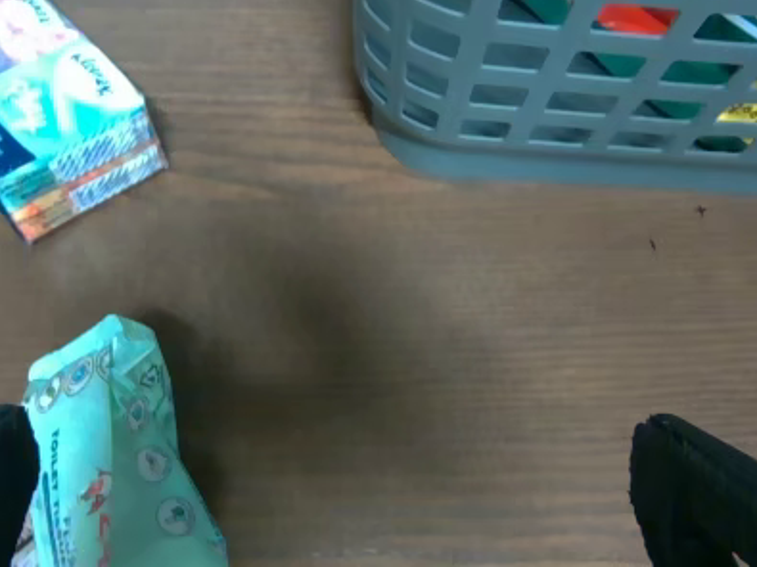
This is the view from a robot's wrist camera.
### The small teal packet at 110,454 is the target. How far do I shift sideways and vertically to align?
(A) right: 3 inches, down: 3 inches (B) right: 3 inches, up: 3 inches (C) left: 3 inches, down: 3 inches (D) left: 3 inches, up: 3 inches
C

### Along the approach axis only, how far from the fingertips to the small teal packet at 110,454?
(A) 5 inches (B) 1 inch (C) 3 inches
C

